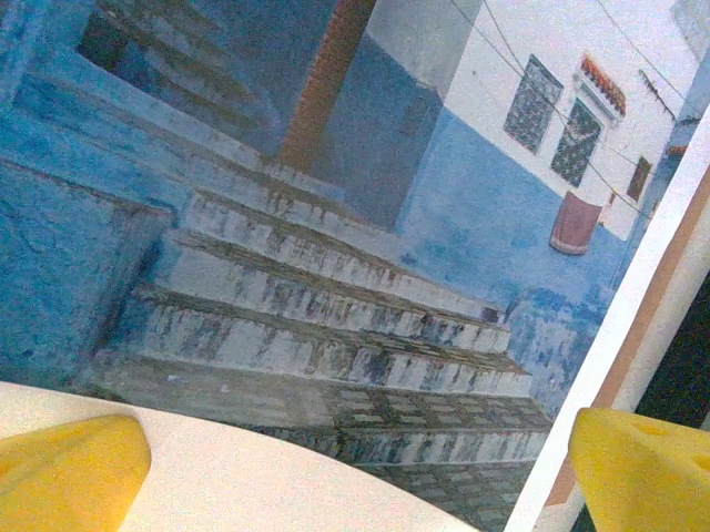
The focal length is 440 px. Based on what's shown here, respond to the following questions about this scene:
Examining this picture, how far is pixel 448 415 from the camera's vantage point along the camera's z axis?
0.14 meters

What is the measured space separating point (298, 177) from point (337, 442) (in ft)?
0.24

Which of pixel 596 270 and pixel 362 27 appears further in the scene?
pixel 596 270

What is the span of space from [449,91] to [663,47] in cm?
8.9

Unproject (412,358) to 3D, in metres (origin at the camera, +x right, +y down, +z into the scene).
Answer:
(0.018, 0.026, 0.124)

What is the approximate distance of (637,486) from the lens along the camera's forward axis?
73 mm

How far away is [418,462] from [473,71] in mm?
116

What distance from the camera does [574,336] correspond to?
163 millimetres

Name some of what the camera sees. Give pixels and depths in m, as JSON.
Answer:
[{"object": "brown strip", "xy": [642, 334], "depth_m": 0.193}]

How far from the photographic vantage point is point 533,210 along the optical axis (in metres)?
0.13

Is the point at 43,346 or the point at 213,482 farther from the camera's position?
the point at 213,482

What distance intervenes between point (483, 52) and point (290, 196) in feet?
0.20

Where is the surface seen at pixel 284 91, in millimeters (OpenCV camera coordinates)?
(-13, -35, 85)

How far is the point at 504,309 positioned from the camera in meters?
0.14

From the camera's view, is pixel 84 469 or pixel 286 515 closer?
pixel 84 469

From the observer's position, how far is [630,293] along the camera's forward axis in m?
0.17

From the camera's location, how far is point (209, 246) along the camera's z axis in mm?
87

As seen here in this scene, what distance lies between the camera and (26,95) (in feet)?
0.22
